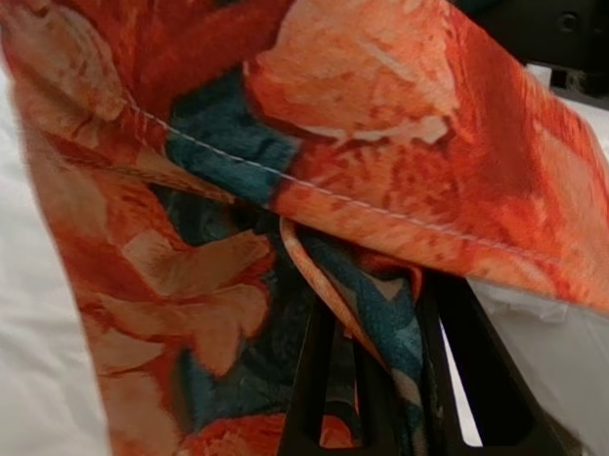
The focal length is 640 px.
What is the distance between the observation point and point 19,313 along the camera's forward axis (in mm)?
469

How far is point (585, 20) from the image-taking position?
19.1cm

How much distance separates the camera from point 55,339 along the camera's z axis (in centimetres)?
46.9

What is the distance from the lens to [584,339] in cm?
111.5

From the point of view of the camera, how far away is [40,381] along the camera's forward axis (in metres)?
0.448

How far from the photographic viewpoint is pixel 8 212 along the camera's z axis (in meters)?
0.515

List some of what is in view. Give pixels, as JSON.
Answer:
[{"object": "cloth", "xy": [369, 100]}]

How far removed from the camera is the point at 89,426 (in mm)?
444

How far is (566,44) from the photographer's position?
19.5 cm
